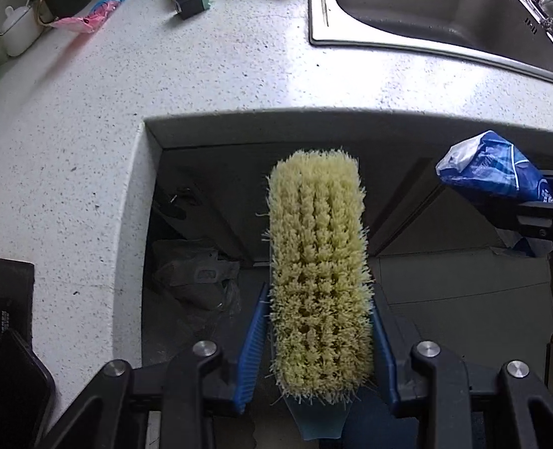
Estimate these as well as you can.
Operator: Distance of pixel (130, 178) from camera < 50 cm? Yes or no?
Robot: Yes
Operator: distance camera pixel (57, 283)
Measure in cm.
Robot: 21.1
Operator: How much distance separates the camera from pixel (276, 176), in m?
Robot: 0.109
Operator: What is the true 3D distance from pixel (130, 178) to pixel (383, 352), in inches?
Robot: 9.3
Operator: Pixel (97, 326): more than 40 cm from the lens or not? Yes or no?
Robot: No
